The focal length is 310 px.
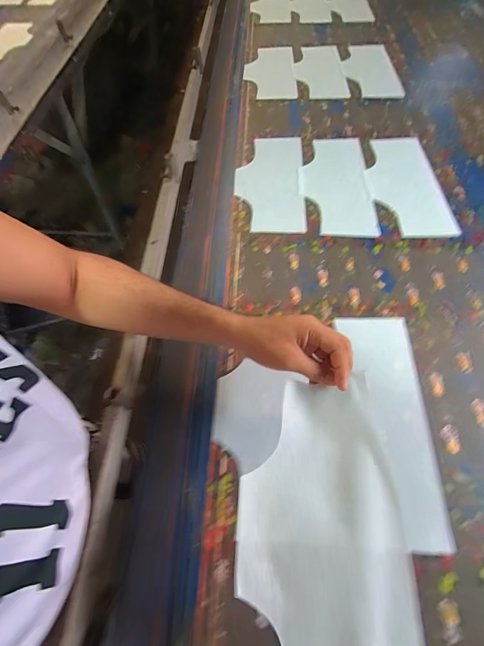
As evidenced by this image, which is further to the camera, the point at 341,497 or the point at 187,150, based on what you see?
the point at 187,150

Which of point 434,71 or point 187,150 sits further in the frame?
point 434,71

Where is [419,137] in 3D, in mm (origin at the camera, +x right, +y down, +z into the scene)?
(430, -449, 755)

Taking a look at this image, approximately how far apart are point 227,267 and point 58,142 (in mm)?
1010

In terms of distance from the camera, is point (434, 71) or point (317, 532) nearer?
point (317, 532)

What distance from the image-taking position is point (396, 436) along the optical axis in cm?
42.5

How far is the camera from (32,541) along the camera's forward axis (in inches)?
11.32

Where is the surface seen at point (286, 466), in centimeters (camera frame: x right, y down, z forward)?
(4.5, 14.5, 31.7)

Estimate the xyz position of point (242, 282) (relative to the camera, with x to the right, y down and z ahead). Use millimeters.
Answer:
(1, -72, 559)

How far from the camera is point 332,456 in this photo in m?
0.323

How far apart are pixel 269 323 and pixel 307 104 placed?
78.0 cm

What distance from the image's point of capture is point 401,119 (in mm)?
792

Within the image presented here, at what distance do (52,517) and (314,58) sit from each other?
4.266 feet

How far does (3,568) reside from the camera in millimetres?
248

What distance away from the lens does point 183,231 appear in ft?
2.177

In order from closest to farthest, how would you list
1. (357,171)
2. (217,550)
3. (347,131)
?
1. (217,550)
2. (357,171)
3. (347,131)

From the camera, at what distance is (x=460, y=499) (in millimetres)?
391

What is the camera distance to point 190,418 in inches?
18.51

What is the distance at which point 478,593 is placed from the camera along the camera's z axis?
0.345m

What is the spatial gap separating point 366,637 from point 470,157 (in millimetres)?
886

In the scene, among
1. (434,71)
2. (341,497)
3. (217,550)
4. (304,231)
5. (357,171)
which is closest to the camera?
(341,497)

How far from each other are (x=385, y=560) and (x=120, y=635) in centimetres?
30.8

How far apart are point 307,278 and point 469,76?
0.942m
